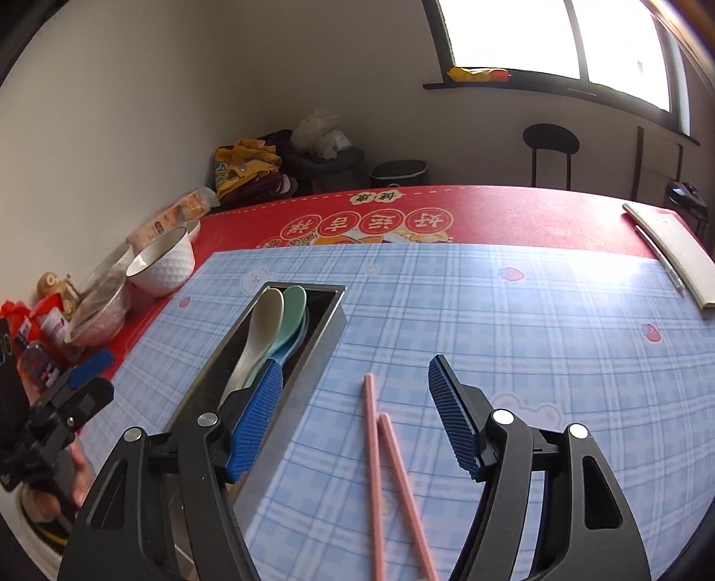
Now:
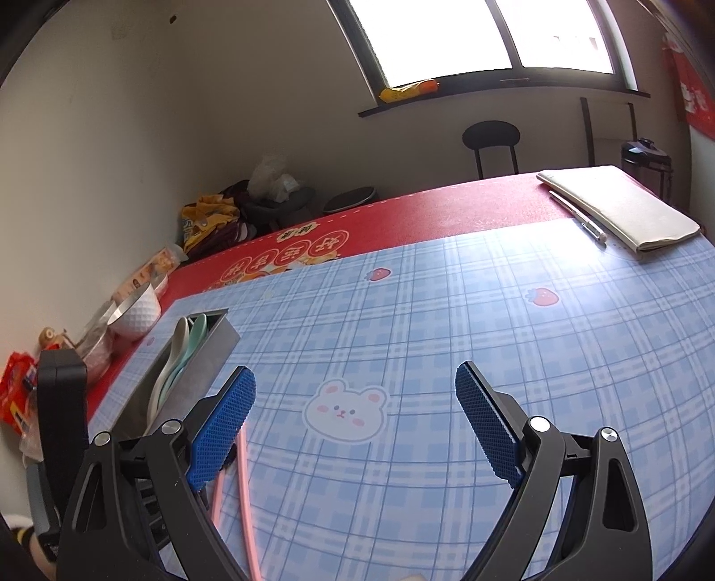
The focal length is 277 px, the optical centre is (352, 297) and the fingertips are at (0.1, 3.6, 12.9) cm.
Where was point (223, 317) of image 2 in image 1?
[339, 298]
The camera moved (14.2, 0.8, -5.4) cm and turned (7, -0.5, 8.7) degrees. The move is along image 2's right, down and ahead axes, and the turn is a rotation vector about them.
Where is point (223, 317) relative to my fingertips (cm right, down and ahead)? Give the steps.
Match in image 1: (339, 298)
Lens distortion: too large to triangulate
Depth ~ 29.4 cm
Right of the camera ~ -14.9 cm
Down from the camera ~ 2.3 cm
Offset = (right, down, depth) - fingertips = (-14.9, 2.3, 29.4) - (0.1, 3.6, 12.9) = (-15.0, -1.3, 16.5) cm
If I closed now, would that point be between the fingertips? no
